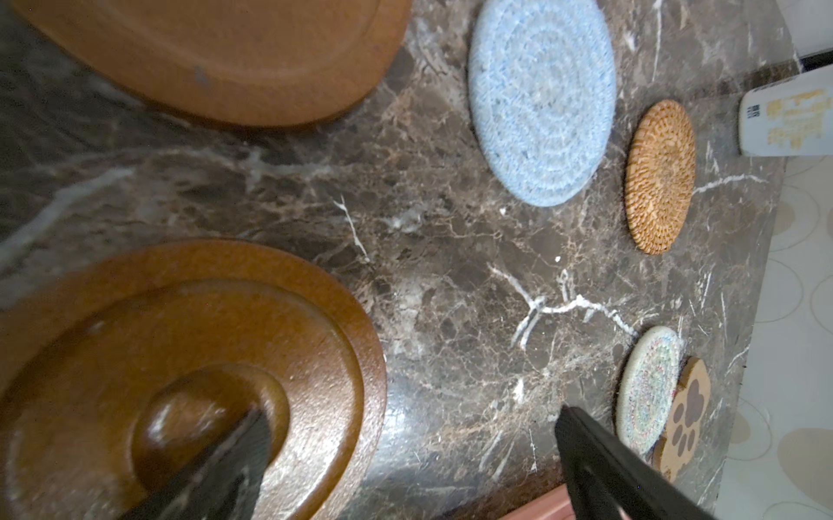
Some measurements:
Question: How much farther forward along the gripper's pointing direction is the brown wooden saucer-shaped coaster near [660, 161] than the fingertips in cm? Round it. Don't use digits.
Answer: Sixteen centimetres

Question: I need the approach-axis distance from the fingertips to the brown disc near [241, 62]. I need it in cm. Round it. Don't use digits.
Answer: Three centimetres

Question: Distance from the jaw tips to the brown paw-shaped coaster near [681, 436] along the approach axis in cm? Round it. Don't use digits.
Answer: Fourteen centimetres

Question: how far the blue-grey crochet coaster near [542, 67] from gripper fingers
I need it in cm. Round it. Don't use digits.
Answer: Sixteen centimetres

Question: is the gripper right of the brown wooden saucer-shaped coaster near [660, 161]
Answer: No

